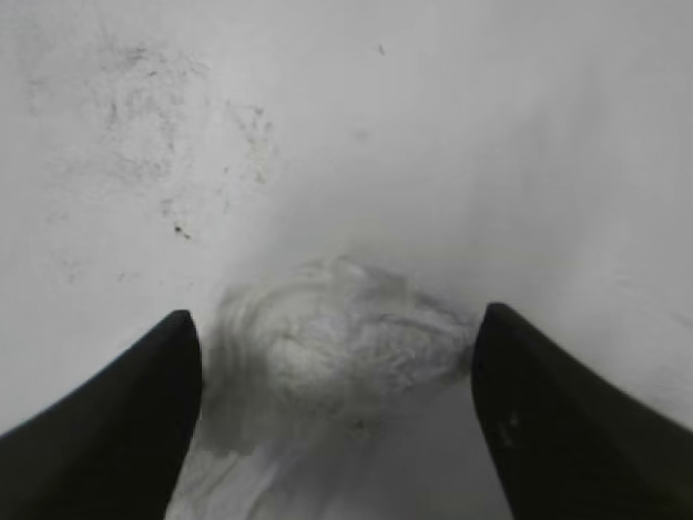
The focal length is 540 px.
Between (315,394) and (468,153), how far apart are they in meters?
0.07

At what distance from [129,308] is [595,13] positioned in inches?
5.44

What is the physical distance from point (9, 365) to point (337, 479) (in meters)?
0.09

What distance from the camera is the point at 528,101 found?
13.8 centimetres

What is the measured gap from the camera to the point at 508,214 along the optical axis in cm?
14.1

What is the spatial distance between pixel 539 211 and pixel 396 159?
4.0 cm

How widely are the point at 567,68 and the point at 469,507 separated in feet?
0.39

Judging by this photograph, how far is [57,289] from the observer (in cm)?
13.4

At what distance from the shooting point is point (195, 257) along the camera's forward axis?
0.14 metres

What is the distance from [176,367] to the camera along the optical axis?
10.5 centimetres

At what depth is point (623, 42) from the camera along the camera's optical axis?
0.14 m

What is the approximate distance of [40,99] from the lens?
5.02 inches

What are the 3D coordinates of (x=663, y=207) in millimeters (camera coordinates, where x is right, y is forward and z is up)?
(84, 145, 14)

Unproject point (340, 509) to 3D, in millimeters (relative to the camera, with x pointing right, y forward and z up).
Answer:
(-1, 149, -66)

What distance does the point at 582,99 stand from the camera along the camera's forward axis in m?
0.14

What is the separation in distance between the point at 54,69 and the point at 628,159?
144 millimetres

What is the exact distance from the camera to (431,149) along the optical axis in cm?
13.7

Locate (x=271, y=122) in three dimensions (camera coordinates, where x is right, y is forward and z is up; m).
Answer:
(-0.019, 0.133, 0.034)
